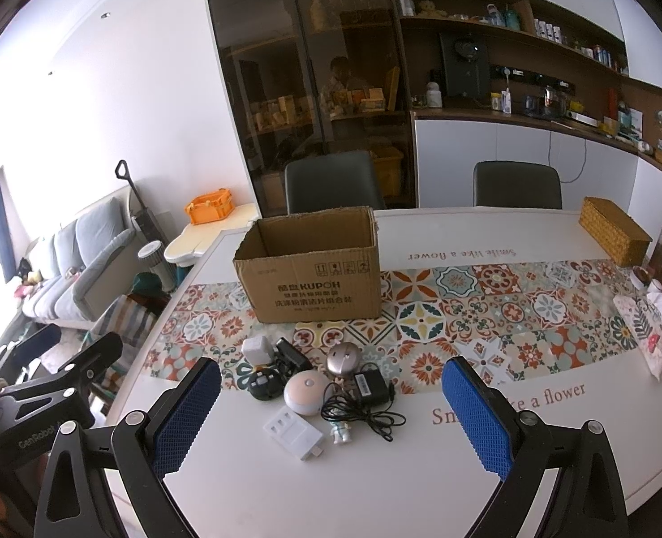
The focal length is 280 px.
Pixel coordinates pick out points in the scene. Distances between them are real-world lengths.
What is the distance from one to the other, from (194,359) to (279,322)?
0.613ft

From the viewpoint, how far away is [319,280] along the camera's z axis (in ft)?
1.421

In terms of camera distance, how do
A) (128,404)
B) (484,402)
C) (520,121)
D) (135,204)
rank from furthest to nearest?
(135,204), (520,121), (128,404), (484,402)

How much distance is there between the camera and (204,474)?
284 millimetres

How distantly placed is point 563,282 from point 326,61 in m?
1.297

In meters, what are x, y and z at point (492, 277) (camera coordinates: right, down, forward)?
(0.342, 0.015, 0.513)

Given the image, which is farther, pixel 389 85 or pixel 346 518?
pixel 389 85

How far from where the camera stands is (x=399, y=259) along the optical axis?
24.20 inches

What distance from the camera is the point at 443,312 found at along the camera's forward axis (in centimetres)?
46.9

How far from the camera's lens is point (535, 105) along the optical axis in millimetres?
976

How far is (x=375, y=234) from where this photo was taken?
1.379 feet

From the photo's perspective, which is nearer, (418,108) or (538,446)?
(538,446)

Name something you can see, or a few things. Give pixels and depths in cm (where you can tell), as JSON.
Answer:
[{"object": "black round gadget", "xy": [264, 384], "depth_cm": 37.9}, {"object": "metal bell", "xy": [344, 361], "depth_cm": 38.9}, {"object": "worktop", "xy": [282, 502], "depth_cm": 25.1}, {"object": "patterned runner", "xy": [484, 314], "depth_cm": 44.1}, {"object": "wicker box", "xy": [616, 238]}, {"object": "open cardboard box", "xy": [311, 269], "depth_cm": 42.1}]

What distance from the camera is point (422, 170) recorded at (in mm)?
1145

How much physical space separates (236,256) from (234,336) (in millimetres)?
167

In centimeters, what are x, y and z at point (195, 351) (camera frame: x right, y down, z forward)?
(-27.0, 16.2, 48.3)

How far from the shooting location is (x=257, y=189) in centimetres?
141.9

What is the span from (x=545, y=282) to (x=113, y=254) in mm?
2319
